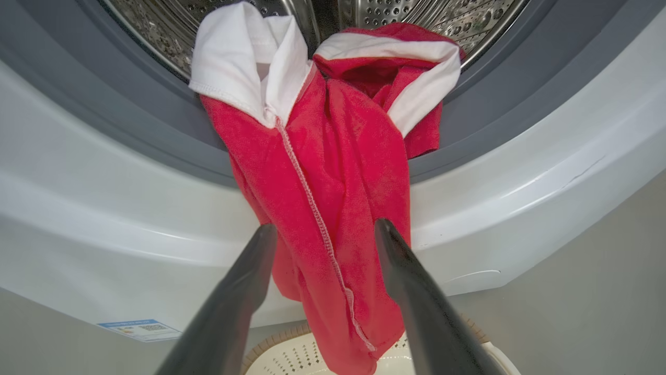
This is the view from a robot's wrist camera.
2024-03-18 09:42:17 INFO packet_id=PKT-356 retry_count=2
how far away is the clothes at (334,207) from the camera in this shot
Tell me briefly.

Depth: 15.1 cm.

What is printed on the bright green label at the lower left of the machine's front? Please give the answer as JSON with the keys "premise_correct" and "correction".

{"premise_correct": false, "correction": "The label at the lower left is blue and white, not bright green."}

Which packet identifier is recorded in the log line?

The recorded packet identifier is PKT-356.

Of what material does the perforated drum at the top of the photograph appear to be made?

Shiny metal

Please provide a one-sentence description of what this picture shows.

A red garment with white trim hangs out of the opening of a front-loading washing machine above a pale perforated basket, with two dark gripper fingers in the foreground.

